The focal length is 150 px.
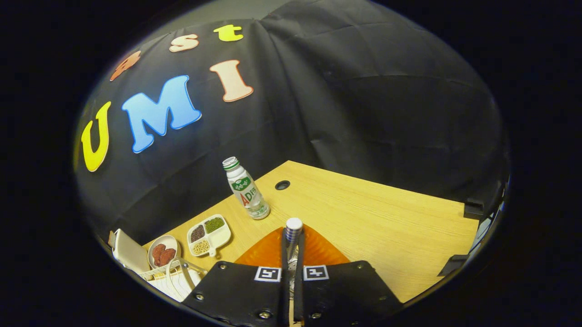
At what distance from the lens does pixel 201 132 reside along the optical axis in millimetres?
554

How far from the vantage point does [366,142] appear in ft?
2.245

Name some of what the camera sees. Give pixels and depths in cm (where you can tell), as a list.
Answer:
- plastic bottle (245, 190): 33.4 cm
- orange plate (268, 254)
- white wire rack (170, 277)
- spoon (294, 226)
- table (387, 217): 26.8 cm
- white box (129, 250)

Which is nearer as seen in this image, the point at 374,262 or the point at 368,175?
the point at 374,262

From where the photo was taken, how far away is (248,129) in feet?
2.305

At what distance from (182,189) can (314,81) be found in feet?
2.942

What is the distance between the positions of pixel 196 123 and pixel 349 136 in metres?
0.759

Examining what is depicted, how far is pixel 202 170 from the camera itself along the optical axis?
1.903 feet

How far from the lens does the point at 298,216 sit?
36.8 centimetres

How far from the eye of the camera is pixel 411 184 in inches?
23.15

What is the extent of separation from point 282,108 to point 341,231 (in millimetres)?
784

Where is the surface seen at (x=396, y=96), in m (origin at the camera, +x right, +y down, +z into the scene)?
(0.411, -0.342, 0.430)

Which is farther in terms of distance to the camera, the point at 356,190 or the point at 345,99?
the point at 345,99

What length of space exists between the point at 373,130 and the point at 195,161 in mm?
835

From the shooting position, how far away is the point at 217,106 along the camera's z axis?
57.5 centimetres

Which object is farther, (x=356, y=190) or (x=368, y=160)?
(x=368, y=160)

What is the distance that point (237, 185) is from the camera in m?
0.324

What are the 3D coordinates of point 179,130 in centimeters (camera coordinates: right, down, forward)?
(-50.2, -19.6, 48.0)
